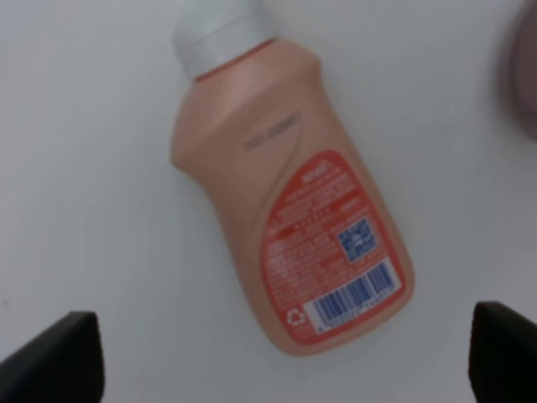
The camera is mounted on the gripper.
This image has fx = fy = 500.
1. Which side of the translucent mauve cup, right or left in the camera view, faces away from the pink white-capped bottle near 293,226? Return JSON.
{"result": "right"}
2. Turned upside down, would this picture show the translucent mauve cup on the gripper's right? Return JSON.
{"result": "no"}
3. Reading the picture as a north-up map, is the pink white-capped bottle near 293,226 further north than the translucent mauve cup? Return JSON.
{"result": "no"}
